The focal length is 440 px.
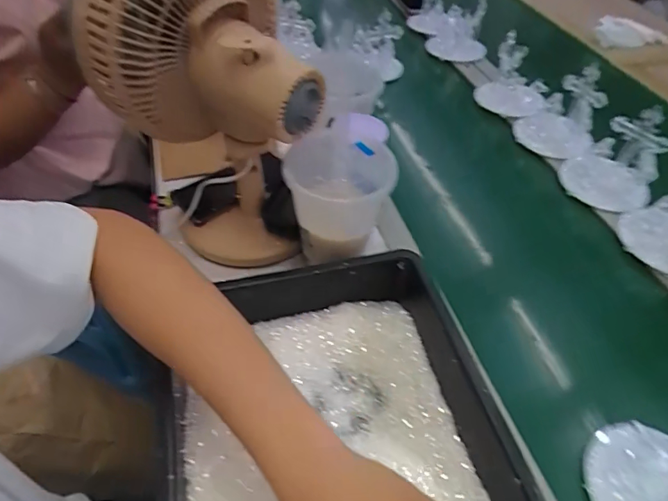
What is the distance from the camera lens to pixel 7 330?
1.017ft

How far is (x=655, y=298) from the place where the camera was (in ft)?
2.02

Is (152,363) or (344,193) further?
(152,363)

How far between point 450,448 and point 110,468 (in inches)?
20.77

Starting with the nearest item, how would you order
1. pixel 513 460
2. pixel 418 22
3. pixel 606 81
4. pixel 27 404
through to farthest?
pixel 513 460 < pixel 27 404 < pixel 606 81 < pixel 418 22

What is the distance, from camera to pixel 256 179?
53.8 cm

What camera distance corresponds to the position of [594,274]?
0.72 metres

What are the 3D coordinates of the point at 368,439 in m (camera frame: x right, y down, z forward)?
(0.033, 0.180, 0.417)

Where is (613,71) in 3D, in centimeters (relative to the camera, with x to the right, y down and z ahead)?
(43.3, -27.8, 67.5)

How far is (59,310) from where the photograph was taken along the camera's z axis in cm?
31.2

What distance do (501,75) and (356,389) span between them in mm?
628

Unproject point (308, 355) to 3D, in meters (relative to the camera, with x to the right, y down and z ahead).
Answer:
(-0.027, 0.112, 0.464)

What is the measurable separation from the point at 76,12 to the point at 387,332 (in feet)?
1.37

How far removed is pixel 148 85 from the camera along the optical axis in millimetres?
407

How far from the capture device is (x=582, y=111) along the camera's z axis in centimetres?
73.7

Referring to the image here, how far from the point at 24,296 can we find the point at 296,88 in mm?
271

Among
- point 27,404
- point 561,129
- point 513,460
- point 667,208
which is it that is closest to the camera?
point 513,460

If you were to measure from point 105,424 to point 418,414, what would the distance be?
51.8cm

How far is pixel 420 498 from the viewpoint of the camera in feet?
1.08

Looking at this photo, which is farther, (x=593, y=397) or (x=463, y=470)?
(x=593, y=397)

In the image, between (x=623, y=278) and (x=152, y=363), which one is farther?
(x=152, y=363)

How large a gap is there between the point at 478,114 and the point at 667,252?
17.43 inches

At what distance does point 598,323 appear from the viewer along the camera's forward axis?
0.73m
